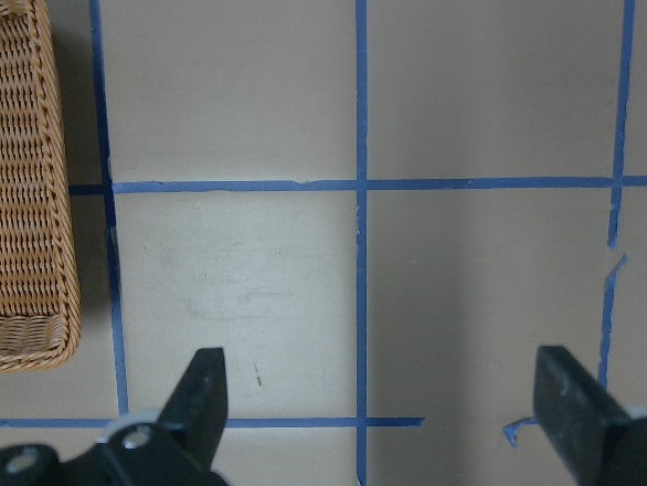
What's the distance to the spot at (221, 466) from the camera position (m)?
0.528
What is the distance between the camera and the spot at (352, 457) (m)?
0.522
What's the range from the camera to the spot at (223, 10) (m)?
0.455
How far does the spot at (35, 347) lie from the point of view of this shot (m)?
0.455
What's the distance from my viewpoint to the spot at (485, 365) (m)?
0.502
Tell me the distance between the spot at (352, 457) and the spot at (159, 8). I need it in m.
0.462
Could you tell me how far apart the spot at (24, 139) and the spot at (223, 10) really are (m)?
0.210
